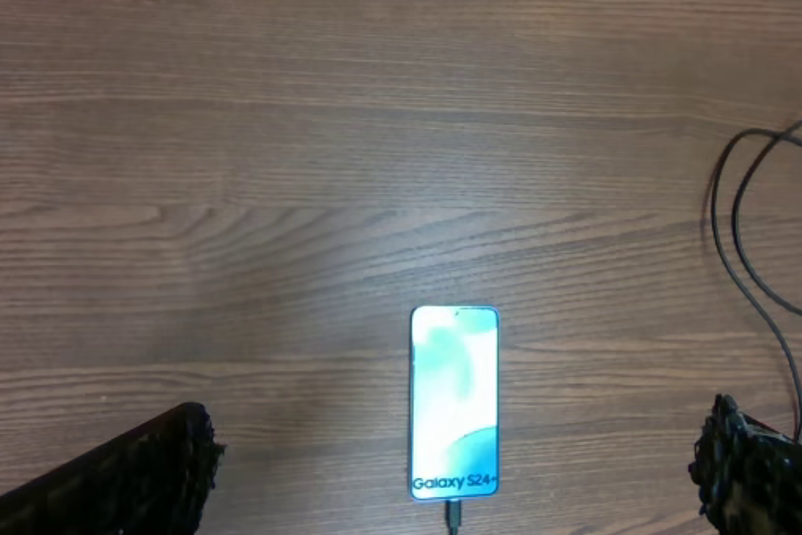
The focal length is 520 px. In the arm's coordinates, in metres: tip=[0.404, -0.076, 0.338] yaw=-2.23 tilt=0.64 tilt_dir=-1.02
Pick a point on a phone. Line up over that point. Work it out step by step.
Phone: at (455, 330)
Spot straight below the gripper: (359, 347)
Error right in the picture ~ 0.079 m
Error up in the picture ~ 0.014 m
Picture right, in the arm's axes = (cos(yaw), sin(yaw)) = (cos(-2.23), sin(-2.23)) = (-0.612, -0.790)
Picture up, in the arm's axes = (-sin(yaw), cos(yaw)) = (0.790, -0.612)
Move = error right * picture right + error up * picture up = 0.079 * (-0.612, -0.790) + 0.014 * (0.790, -0.612) = (-0.037, -0.071) m
New position = tip + move = (0.404, -0.076) + (-0.037, -0.071) = (0.367, -0.147) m
Length of the move = sqrt((-0.037)**2 + (-0.071)**2) = 0.080 m
Lined up before moving (within 0.02 m)? 0.080 >= 0.02, so no
